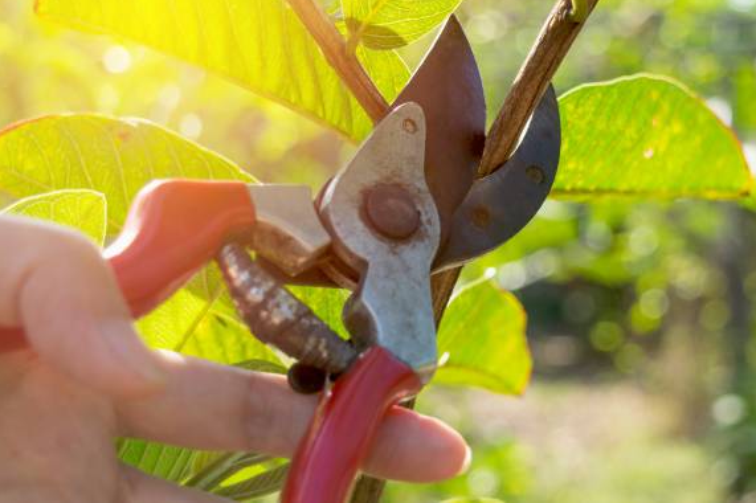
Give me the range from the camera to the metal spring. Use a full sentence.
The depth of the metal spring is 14.9 inches.
Estimate the distance between the camera and the red shear handle located at [175, 236]. Use a full sentence.
The red shear handle located at [175, 236] lies at roughly 14.9 inches from the camera.
Along the viewing direction, how far away is the metal blade located at [450, 117]? Use a full sentence.
From where the picture was taken, the metal blade located at [450, 117] is about 17.4 inches away.
Checking: how far is the sunlit leaf located at [211, 20] from my camera right now? Use a full sentence.
The distance between the lens and the sunlit leaf located at [211, 20] is 17.9 inches.
Depth of the spot at pixel [329, 97] from the viewer? Use a full sentence.
The estimated depth of the spot at pixel [329, 97] from the camera is 17.7 inches.
Compute the depth of the spot at pixel [501, 362] in camera coordinates. Use a full sentence.
In this image, the depth of the spot at pixel [501, 362] is roughly 21.1 inches.
Could you work out the distance between the red shear handle located at [175, 236] and the metal blade located at [450, 117]? Use a full sentence.
distance from the red shear handle located at [175, 236] to the metal blade located at [450, 117] is roughly 3.5 inches
Would you say the spot at pixel [381, 139] sits under 40 inches away from the camera? (yes/no)
yes
